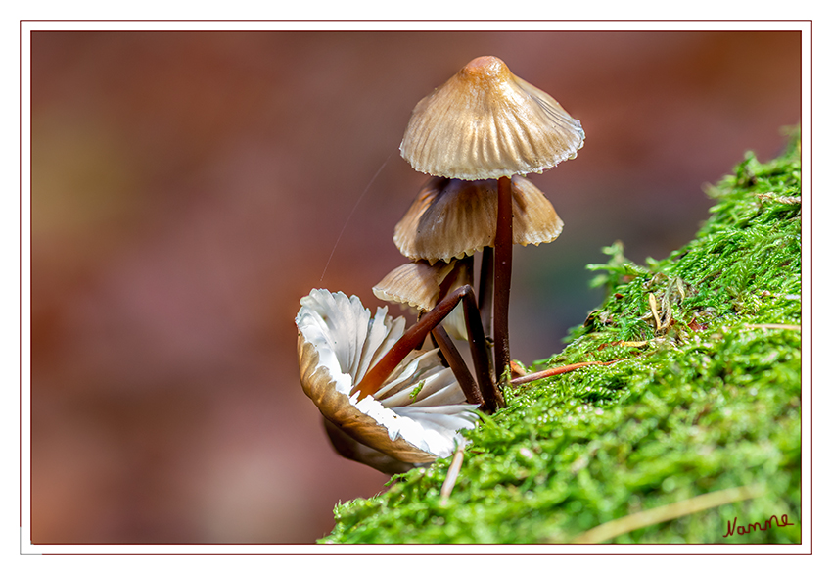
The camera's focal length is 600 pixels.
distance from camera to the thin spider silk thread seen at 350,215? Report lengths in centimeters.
11.4 centimeters or so.
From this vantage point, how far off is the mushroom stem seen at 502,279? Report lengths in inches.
Depth: 3.9 inches.
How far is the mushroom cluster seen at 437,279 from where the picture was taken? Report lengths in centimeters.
Estimated at 10.2 centimeters.
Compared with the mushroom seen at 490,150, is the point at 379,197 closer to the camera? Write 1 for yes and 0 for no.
0
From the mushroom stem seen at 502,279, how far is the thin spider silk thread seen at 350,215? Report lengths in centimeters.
My estimate is 3.3 centimeters.
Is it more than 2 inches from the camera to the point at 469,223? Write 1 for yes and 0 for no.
1
